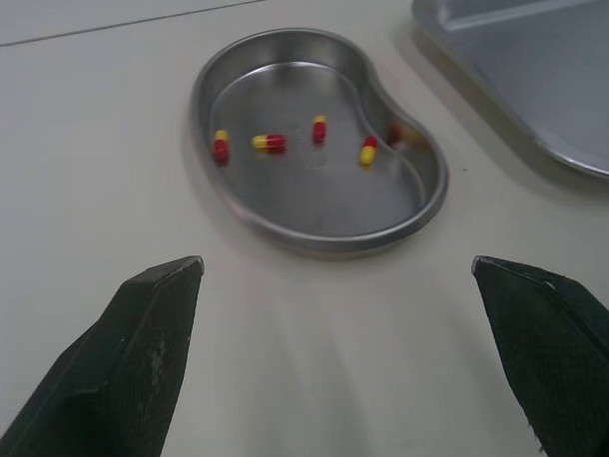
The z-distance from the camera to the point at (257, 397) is 14.8 centimeters.
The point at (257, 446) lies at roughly 13.8 centimeters from the camera.
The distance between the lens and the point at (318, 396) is 15.0 centimeters.
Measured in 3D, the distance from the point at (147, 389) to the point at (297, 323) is 10.3 centimeters.
